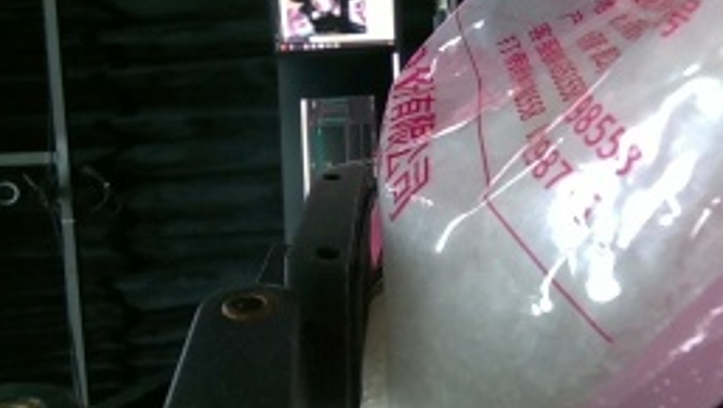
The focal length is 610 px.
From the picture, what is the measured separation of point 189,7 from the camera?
1867 millimetres

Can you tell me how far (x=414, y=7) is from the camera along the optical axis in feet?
5.23

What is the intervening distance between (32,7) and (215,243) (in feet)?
2.89

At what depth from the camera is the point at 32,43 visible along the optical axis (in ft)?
6.28

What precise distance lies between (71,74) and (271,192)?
0.70 meters

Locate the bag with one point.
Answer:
(659, 226)

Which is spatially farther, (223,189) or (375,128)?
(223,189)

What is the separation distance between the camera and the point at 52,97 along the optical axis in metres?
1.93

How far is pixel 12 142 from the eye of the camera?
1973 mm

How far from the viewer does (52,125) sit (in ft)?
6.40

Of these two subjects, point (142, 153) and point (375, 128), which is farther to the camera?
point (142, 153)

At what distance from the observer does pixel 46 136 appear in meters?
1.96

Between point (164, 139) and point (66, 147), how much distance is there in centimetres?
29.6

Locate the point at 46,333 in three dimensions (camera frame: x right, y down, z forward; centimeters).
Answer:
(-103.3, 42.8, 208.7)

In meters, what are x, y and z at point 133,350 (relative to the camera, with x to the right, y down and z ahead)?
(-0.753, 0.488, 2.086)

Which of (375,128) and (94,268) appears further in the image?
(94,268)

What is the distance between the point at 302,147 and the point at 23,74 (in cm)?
94.2

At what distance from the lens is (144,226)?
6.601 feet
